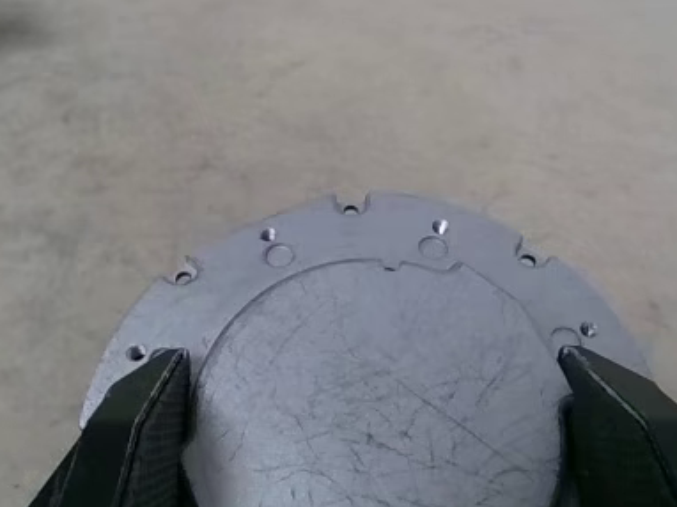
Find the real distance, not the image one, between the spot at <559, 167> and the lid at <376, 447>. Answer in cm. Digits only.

9.7

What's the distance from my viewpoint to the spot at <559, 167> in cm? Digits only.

16.6

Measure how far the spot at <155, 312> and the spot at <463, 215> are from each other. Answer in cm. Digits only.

5.4

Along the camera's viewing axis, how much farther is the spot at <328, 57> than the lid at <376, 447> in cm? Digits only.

9.5

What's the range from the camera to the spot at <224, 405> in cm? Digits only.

9.8

